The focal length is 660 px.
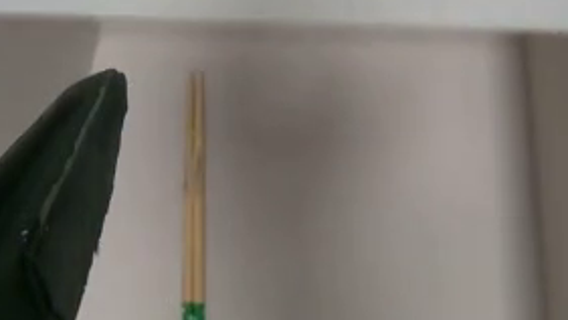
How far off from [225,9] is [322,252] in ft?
0.615

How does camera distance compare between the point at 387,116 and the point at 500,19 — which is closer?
the point at 500,19

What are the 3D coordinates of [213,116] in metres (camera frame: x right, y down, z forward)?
(-0.047, -0.030, 0.444)

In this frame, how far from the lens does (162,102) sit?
0.447 metres

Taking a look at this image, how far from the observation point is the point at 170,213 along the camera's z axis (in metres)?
0.428

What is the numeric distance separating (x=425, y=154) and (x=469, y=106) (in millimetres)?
46

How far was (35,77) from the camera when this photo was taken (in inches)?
14.64

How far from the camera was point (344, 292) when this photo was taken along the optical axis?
40.3 cm

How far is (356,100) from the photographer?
439mm

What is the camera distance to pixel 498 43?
1.439 ft

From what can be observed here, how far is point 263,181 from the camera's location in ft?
1.404

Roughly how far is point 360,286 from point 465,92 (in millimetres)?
146

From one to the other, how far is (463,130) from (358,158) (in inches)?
2.81

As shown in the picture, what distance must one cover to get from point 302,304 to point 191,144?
125mm

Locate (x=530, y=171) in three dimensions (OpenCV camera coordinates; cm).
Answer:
(15.7, 0.7, 40.9)

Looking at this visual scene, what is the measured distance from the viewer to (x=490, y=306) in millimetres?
386

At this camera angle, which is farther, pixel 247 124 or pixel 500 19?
pixel 247 124

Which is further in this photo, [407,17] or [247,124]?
[247,124]

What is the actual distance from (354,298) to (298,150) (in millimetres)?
100

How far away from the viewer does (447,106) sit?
43.0 centimetres

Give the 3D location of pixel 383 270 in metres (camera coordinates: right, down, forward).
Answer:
(0.061, 0.066, 0.403)
